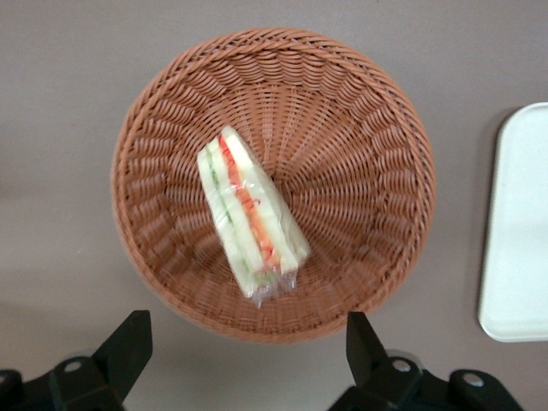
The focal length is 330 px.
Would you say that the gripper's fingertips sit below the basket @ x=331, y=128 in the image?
yes
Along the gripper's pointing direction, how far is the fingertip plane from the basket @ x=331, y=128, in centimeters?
17.5 cm
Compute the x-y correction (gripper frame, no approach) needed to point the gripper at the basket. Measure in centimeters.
6.6 cm right and 10.3 cm up
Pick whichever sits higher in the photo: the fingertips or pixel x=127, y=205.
pixel x=127, y=205
